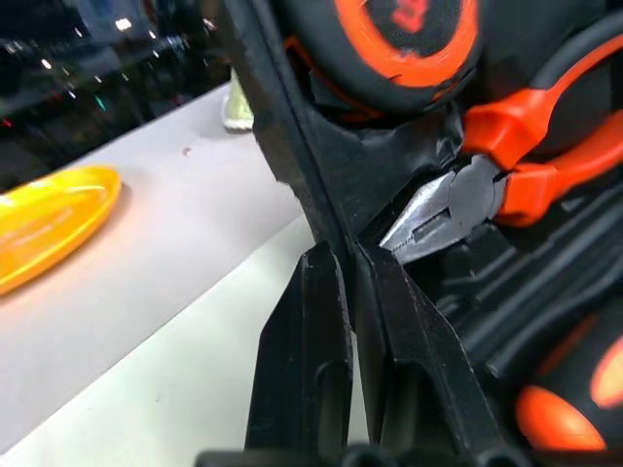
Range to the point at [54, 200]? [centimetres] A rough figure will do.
~34 cm

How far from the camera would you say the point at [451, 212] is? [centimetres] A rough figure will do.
~12 cm

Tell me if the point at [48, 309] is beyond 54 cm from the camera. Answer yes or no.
no

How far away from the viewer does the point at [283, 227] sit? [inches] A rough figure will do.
~8 in

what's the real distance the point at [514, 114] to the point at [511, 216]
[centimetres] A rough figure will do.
~4 cm

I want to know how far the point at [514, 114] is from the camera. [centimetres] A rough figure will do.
~11 cm

